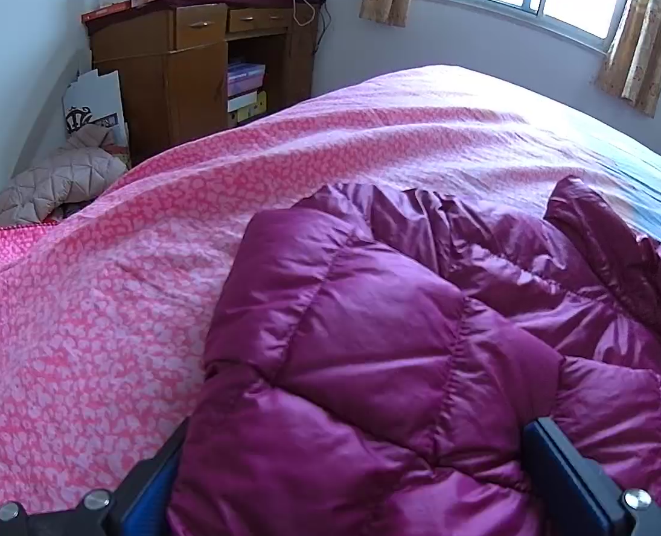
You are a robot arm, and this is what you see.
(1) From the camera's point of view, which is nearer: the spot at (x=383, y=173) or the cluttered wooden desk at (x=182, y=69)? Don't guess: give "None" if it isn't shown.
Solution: spot at (x=383, y=173)
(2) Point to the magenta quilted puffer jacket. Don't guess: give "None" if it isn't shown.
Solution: (x=405, y=358)
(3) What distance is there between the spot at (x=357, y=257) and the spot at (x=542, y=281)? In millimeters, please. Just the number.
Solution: 85
